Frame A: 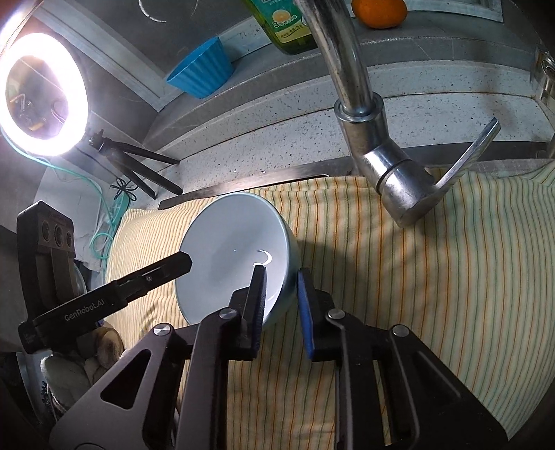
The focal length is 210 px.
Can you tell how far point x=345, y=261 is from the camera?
~158 mm.
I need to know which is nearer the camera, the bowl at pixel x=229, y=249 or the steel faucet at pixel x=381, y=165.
The steel faucet.
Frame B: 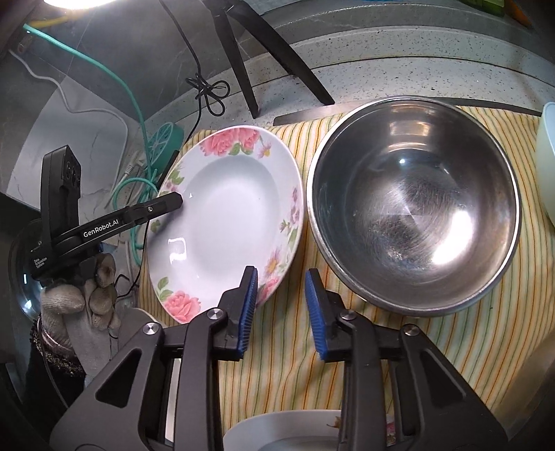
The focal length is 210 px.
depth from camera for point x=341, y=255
~91 mm.
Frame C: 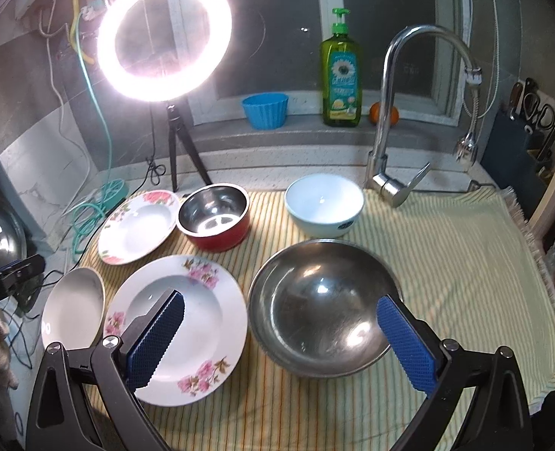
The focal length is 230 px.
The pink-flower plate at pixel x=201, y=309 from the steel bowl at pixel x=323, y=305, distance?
~157 mm.
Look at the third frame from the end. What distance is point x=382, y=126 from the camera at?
~119 mm.
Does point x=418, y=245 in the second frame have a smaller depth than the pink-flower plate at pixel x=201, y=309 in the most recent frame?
Yes.
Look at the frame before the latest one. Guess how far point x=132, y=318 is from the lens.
~196 mm.
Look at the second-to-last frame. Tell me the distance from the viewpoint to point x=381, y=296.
~73 mm.
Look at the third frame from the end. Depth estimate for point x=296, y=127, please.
~286 mm.
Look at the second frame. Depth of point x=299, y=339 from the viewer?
~134 mm.
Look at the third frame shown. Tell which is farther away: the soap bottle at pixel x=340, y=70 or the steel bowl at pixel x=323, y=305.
The soap bottle.
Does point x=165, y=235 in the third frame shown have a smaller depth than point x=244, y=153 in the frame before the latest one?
No.
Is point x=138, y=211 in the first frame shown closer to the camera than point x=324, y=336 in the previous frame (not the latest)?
No.
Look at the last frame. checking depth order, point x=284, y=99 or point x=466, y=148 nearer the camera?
Point x=466, y=148.
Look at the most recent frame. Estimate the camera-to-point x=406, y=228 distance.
~366 mm.
